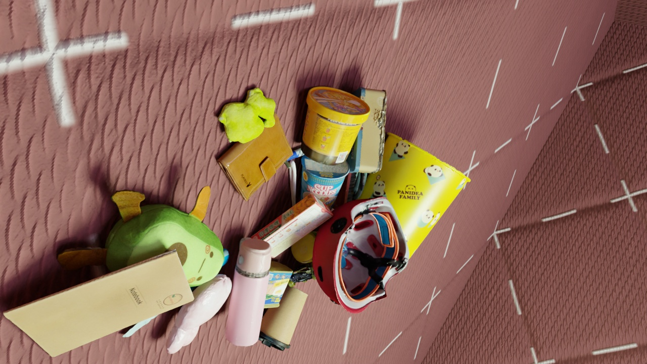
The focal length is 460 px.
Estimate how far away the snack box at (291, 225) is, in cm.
91.4
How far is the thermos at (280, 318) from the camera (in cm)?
105.5
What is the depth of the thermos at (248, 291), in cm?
87.9
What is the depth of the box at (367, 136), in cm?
93.9
